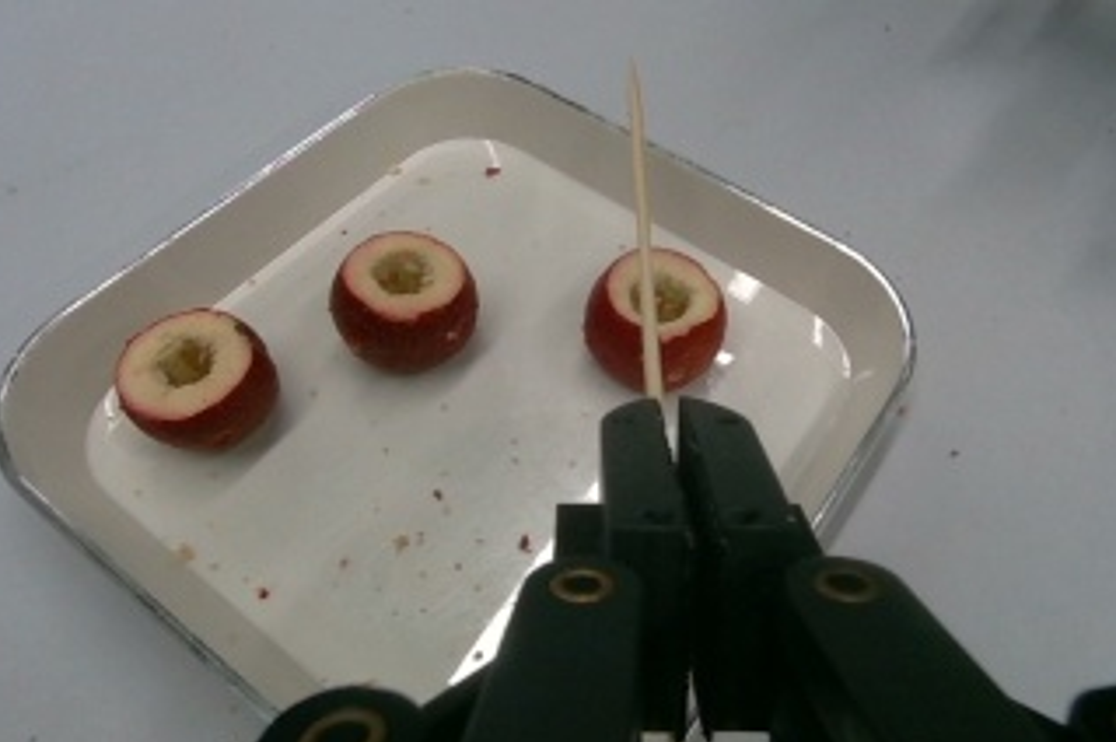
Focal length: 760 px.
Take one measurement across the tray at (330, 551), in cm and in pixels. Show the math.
Actual span ≈ 15.1 cm
Edges: (158, 610), (596, 119)
Span in the image = sqrt((596 - 158)^2 + (610 - 119)^2) = 658 px
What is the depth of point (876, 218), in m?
0.210
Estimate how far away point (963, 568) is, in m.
0.158
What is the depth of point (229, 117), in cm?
21.8
